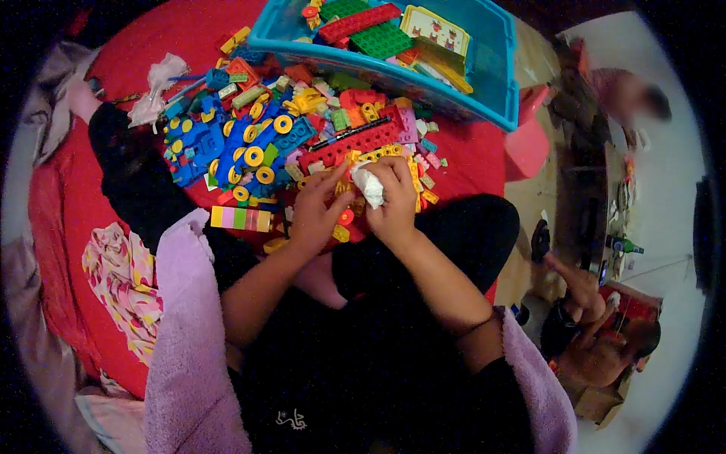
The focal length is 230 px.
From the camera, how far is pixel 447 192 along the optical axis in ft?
1.425

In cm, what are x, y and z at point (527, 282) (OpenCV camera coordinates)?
(130.4, 35.1, 141.3)

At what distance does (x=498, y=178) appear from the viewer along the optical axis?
1.470 ft

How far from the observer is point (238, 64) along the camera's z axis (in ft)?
0.924

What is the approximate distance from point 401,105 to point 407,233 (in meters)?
0.226

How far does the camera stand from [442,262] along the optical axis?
304 millimetres

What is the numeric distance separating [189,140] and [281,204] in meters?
0.208

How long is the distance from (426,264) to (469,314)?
99 mm

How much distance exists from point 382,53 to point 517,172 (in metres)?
0.739

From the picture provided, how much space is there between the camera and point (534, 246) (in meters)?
1.318

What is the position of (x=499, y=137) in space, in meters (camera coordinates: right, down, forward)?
(0.327, -0.228, 0.430)

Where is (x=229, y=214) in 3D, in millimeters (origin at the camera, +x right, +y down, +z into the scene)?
(-195, -34, 318)

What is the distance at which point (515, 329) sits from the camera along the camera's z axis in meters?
0.249

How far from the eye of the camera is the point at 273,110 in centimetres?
31.2

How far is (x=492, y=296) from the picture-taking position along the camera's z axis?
1.698 feet

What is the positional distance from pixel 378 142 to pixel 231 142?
22.9 centimetres

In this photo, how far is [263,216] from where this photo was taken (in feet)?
1.103
